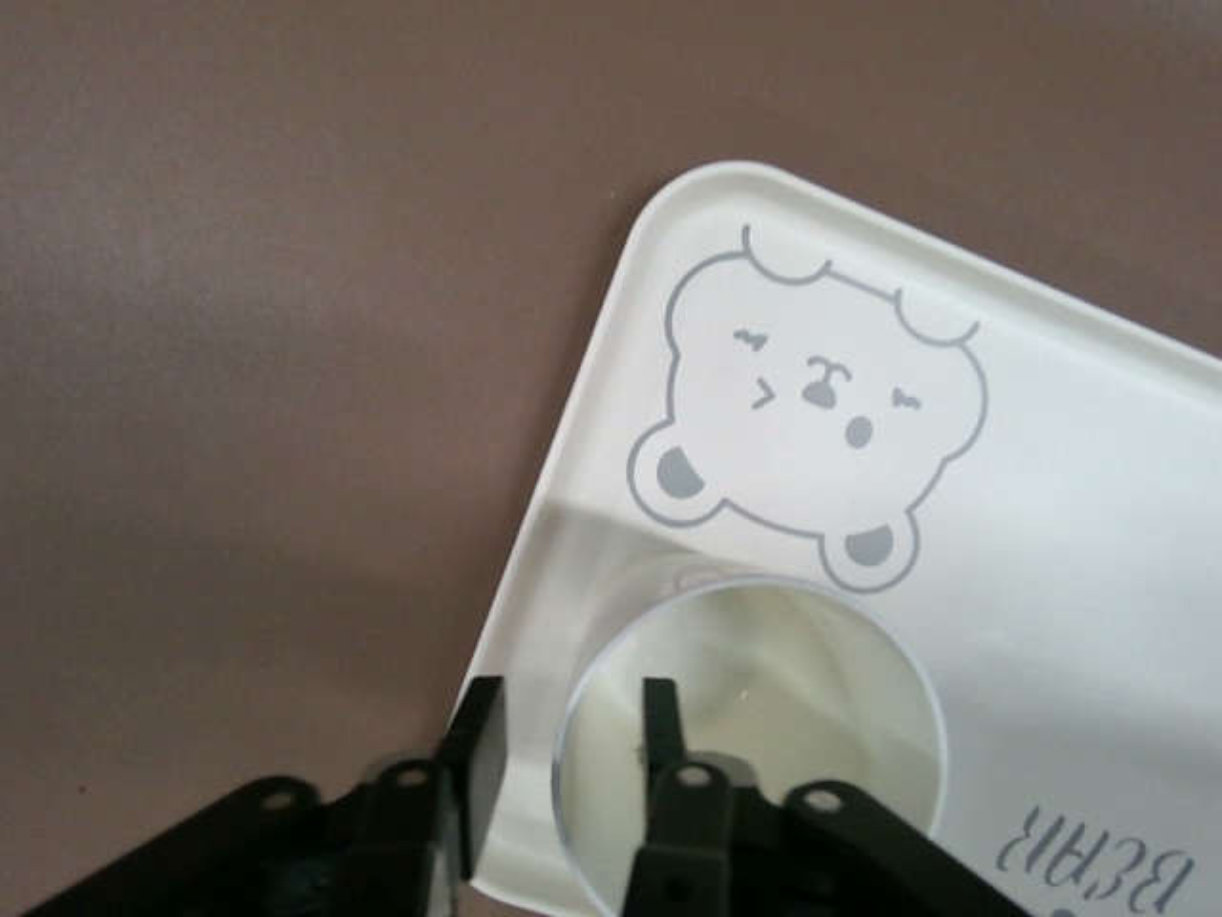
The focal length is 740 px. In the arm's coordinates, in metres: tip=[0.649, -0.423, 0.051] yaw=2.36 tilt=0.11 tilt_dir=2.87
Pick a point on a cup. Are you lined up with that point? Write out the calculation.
Cup: pixel (795, 682)
Where the gripper would land: (570, 746)
Gap right in the image ≈ 0.064 m
Gap up in the image ≈ -0.001 m
Image right, in the arm's axes = (cos(yaw), sin(yaw)) = (cos(2.36), sin(2.36)) = (-0.710, 0.704)
Image up, in the arm's axes = (-sin(yaw), cos(yaw)) = (-0.704, -0.710)
Move = gap right × image right + gap up × image up = 0.064 × (-0.710, 0.704) + (-0.001) × (-0.704, -0.710) = (-0.045, 0.046) m
Target = tip + move = (0.649, -0.423) + (-0.045, 0.046) = (0.604, -0.377) m
Length of the move = √((-0.045)² + 0.046²) = 0.064 m
Lined up (within 0.02 m)? 0.064 ≥ 0.02, so no
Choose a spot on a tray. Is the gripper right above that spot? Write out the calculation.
Tray: pixel (1012, 444)
Where the gripper would land: (570, 746)
Gap right in the image ≈ 0.138 m
Gap up in the image ≈ 0.065 m
Image right, in the arm's axes = (cos(yaw), sin(yaw)) = (cos(2.36), sin(2.36)) = (-0.710, 0.704)
Image up, in the arm's axes = (-sin(yaw), cos(yaw)) = (-0.704, -0.710)
Move = gap right × image right + gap up × image up = 0.138 × (-0.710, 0.704) + 0.065 × (-0.704, -0.710) = (-0.144, 0.051) m
Target = tip + move = (0.649, -0.423) + (-0.144, 0.051) = (0.505, -0.372) m
Length of the move = √((-0.144)² + 0.051²) = 0.153 m
Lined up (within 0.02 m)? 0.153 ≥ 0.02, so no
